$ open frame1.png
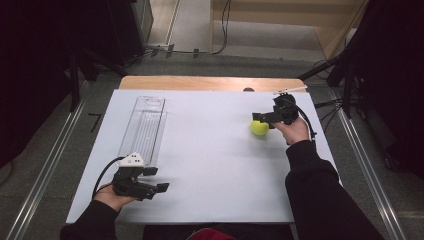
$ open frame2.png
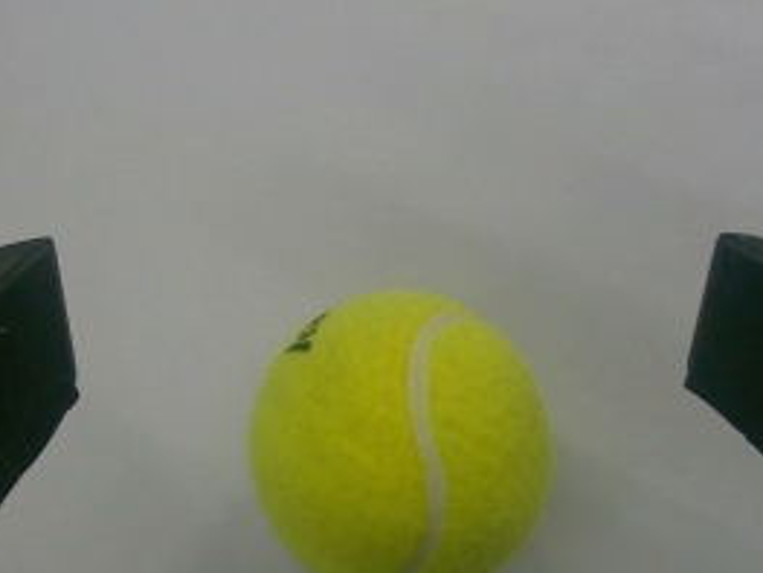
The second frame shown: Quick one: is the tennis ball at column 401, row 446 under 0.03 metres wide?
nope
